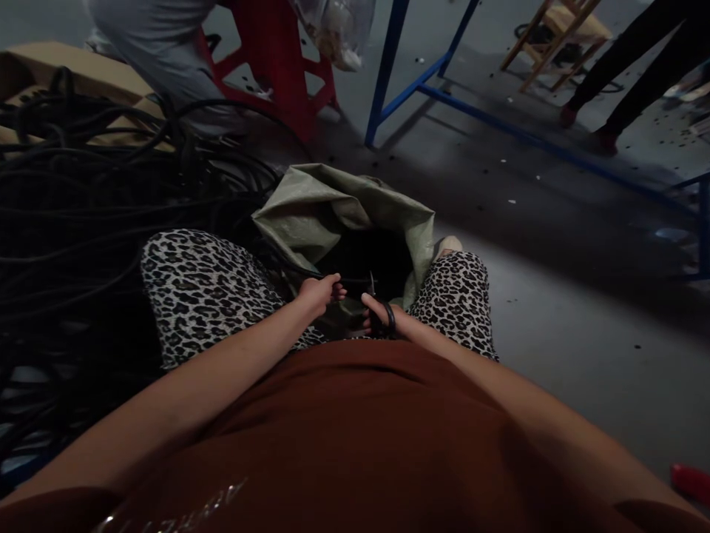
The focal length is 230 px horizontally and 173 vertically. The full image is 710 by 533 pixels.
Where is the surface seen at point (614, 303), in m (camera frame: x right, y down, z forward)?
(1.158, 0.219, 0.925)

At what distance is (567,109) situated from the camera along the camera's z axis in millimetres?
1176

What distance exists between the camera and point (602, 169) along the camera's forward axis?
1141 mm

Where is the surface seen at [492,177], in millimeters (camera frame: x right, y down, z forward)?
(658, -568, 1046)

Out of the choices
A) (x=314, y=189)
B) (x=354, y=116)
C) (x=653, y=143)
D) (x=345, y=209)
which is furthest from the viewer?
(x=653, y=143)

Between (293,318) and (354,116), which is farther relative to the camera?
(354,116)

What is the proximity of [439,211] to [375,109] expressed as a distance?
0.547m

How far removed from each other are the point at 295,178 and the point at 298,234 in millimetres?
160

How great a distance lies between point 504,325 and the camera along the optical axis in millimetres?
845

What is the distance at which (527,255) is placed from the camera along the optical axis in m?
0.942

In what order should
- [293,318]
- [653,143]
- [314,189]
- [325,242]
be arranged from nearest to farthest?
1. [293,318]
2. [314,189]
3. [325,242]
4. [653,143]

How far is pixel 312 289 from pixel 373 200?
0.325 metres

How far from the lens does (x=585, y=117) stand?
1.164 m

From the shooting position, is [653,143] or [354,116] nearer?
[354,116]

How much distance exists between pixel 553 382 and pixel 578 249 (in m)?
0.764

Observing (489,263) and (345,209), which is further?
(489,263)

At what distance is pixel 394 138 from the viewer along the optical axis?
1.068 m

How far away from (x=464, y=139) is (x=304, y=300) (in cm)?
134.3

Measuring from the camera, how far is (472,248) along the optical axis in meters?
0.928

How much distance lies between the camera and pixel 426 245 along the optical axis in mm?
539

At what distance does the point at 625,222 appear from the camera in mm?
1050

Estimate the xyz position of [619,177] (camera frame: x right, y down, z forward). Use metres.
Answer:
(1.473, -0.665, 1.136)

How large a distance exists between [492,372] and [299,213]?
513 millimetres
